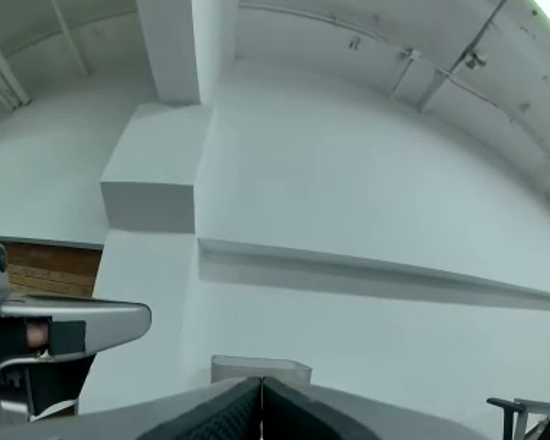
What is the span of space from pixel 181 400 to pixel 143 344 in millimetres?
801

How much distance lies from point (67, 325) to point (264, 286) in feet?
3.146

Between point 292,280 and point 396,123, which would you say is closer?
point 292,280

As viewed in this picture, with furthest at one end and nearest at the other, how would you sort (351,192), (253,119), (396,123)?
1. (396,123)
2. (253,119)
3. (351,192)

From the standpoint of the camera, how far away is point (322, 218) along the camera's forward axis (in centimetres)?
102.9

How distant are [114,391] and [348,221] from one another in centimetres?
123.9

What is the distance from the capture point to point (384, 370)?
0.884 m

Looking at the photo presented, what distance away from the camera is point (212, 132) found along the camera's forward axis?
3.521 feet

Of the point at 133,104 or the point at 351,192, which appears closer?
the point at 351,192

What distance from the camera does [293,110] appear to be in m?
1.395

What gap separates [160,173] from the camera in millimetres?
807

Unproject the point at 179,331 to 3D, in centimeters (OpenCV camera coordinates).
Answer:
(-34.7, 38.9, 67.2)

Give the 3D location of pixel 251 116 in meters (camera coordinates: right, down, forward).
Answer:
(-0.131, -0.627, 1.305)

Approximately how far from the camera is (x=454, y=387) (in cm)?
87.7

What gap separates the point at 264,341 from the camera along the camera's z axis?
0.870 meters

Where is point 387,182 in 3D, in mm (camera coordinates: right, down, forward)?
(649, -237, 1233)

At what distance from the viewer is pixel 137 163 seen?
2.684 feet

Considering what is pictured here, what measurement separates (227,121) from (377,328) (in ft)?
4.600

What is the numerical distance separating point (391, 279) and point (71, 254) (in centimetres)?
179.0

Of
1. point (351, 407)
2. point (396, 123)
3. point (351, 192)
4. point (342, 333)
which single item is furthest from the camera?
point (396, 123)

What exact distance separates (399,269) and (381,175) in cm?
54.8

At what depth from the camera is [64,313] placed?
0.076 metres

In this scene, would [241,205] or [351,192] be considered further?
[351,192]
